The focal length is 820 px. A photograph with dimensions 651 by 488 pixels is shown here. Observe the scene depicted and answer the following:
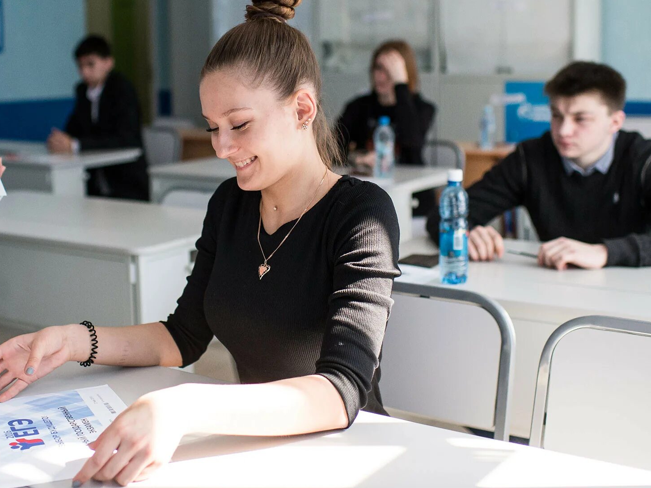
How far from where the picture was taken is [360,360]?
1251mm

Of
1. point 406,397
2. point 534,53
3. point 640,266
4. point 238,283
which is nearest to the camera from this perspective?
point 238,283

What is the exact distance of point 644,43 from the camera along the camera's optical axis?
585 centimetres

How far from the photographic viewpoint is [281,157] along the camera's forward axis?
1421mm

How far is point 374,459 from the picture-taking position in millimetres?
1127

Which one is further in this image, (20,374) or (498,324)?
(498,324)

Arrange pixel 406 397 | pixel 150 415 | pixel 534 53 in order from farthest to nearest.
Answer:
1. pixel 534 53
2. pixel 406 397
3. pixel 150 415

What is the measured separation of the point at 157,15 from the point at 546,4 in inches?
158

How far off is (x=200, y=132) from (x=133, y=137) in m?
1.38

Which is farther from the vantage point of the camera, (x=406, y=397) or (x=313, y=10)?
(x=313, y=10)

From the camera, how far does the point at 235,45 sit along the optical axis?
4.69 ft

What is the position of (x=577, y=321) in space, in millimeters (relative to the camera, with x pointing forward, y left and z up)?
(1473, -441, -135)

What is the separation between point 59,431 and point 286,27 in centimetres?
79

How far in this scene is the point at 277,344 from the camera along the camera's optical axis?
4.71 ft

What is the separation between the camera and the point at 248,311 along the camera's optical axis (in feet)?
4.76

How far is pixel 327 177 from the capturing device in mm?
1517

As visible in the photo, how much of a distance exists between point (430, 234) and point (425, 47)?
4.31 m

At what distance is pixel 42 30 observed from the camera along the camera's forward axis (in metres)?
6.70

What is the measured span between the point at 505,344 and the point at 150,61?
7.38 metres

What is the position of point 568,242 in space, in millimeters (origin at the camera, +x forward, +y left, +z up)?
(2235, -646, 4)

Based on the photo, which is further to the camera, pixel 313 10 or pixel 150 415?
pixel 313 10

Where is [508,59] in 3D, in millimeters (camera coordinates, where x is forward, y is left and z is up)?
(6235, -1365, 1378)

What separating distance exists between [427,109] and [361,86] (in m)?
2.18
